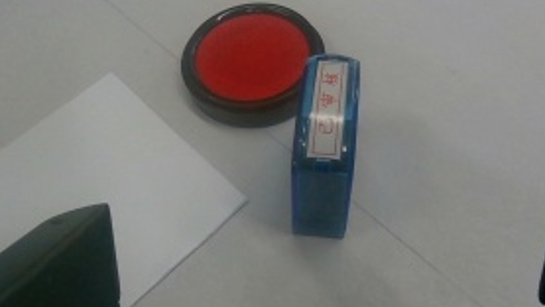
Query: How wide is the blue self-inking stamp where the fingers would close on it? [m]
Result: 0.019
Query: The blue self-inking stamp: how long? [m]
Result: 0.068
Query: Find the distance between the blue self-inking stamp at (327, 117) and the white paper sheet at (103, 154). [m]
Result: 0.119
